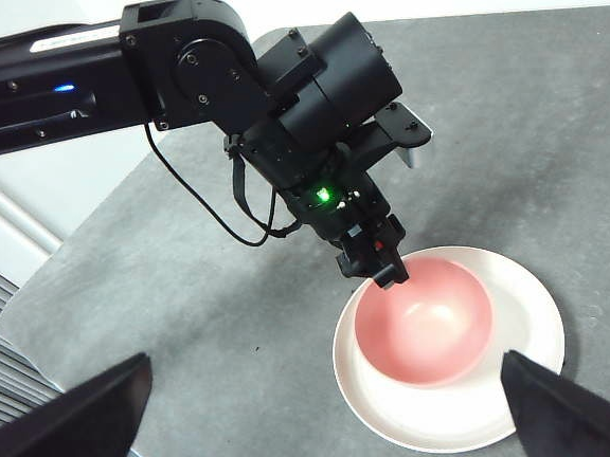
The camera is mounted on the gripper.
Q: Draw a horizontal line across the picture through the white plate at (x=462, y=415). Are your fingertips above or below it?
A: Above.
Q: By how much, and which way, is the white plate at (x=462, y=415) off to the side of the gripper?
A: Right: 114 millimeters.
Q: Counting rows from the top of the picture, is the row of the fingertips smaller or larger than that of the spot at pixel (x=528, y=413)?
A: Smaller.
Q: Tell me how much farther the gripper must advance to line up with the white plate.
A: Approx. 221 millimeters.
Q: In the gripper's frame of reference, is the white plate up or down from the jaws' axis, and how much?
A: Down: 201 millimeters.
